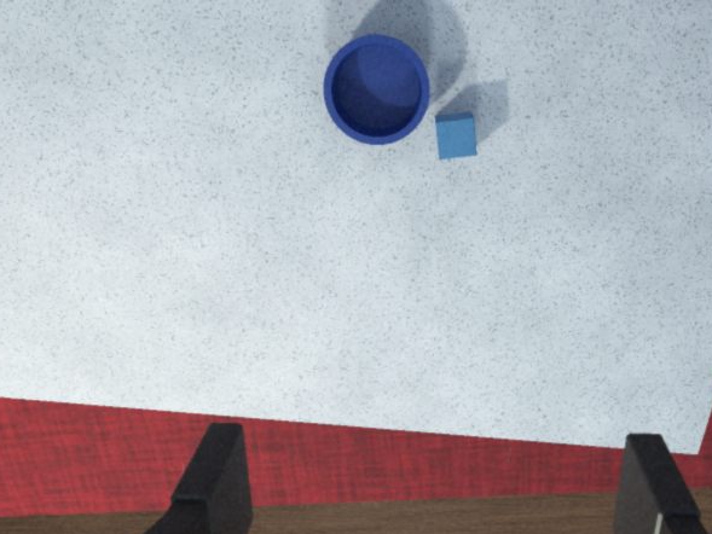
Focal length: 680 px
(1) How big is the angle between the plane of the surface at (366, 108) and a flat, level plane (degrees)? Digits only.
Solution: 0
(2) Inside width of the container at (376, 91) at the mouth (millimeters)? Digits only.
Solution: 52
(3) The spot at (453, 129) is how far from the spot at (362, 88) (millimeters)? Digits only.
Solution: 61
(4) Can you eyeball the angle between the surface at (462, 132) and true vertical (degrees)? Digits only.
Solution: 90
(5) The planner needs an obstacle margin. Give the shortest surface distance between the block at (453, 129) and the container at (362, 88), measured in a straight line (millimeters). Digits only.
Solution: 8
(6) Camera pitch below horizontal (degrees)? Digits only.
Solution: 68
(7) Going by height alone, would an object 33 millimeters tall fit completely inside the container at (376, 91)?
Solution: no
